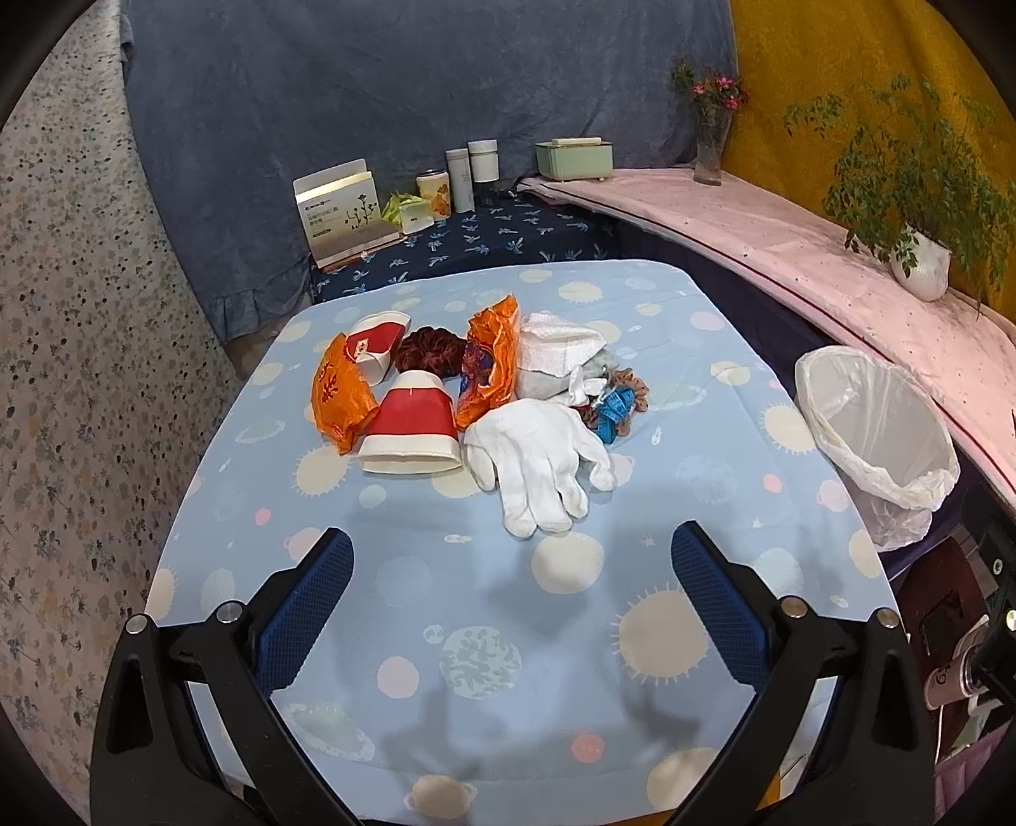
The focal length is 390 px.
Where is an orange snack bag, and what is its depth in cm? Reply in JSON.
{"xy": [343, 403], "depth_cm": 32.7}
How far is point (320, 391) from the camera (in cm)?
36.4
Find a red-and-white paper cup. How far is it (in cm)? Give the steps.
Location: (411, 434)
Opposite edges: (371, 424), (453, 419)
Span in the image = sqrt((453 - 371)^2 + (424 - 419)^2) = 82 px
True span ≈ 7.2 cm
Depth = focal length * true span / span in the image = 390 * 7.2 / 82 = 34.2 cm
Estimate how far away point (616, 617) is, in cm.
22.1
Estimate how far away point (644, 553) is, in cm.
25.2
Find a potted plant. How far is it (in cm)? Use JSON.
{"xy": [710, 110], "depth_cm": 80.7}
